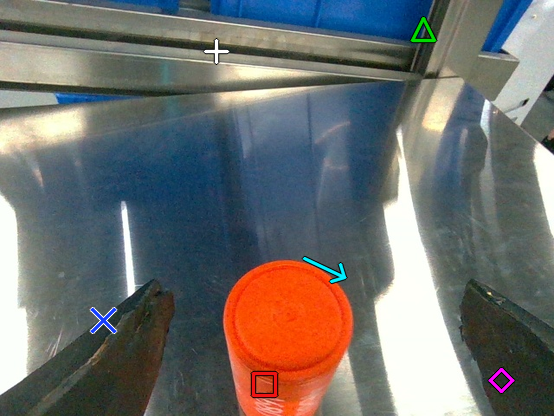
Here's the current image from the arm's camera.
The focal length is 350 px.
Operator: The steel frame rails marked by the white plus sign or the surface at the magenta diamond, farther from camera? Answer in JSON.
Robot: {"estimate": "steel frame rails marked by the white plus sign"}
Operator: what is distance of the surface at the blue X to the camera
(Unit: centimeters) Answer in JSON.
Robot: {"estimate_cm": 8.1}
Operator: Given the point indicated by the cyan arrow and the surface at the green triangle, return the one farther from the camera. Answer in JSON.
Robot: {"estimate": "surface at the green triangle"}
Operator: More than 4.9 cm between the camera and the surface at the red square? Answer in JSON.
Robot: {"estimate": true}
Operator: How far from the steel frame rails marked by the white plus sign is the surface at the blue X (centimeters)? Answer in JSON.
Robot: {"estimate_cm": 41.3}
